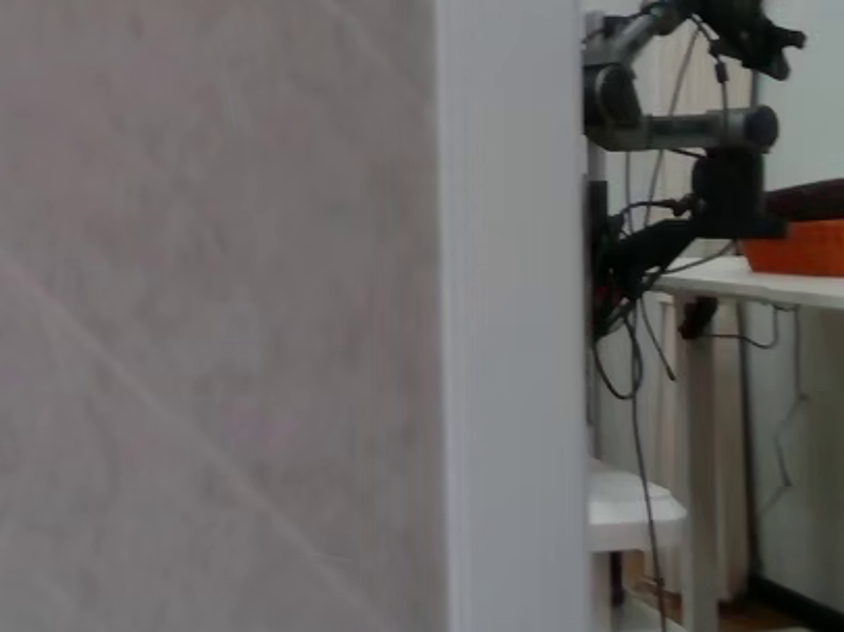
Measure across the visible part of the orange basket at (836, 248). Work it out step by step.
Real size ≈ 7.3 cm
Edge pixels: (831, 221), (831, 275)
Size in pixels = 275 - 221 = 54 px
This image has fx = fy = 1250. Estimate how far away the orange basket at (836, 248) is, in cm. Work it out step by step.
Depth = focal length · real size / size in pixels = 1250 · 7.3 / 54 = 169.0 cm
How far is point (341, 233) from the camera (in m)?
0.467
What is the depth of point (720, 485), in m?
2.168
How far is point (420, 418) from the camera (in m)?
0.479
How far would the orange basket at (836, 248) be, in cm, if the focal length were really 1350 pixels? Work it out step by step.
Depth = focal length · real size / size in pixels = 1350 · 7.3 / 54 = 182.5 cm
